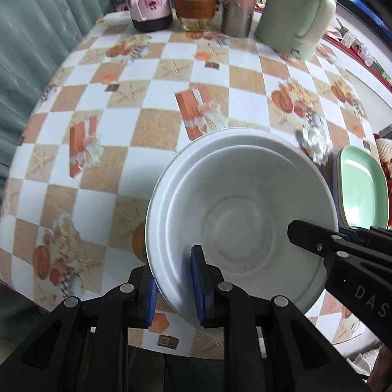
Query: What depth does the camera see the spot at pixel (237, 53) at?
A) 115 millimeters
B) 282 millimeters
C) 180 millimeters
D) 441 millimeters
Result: B
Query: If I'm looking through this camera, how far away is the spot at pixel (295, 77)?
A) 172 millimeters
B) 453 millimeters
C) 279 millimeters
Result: C
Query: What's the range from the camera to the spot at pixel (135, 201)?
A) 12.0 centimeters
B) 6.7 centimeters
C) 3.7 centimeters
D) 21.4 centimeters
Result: D
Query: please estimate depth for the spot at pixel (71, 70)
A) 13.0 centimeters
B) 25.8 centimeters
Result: B
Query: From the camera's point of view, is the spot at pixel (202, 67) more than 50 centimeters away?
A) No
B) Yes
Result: A
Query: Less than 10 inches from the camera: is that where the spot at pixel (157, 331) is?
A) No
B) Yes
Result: B
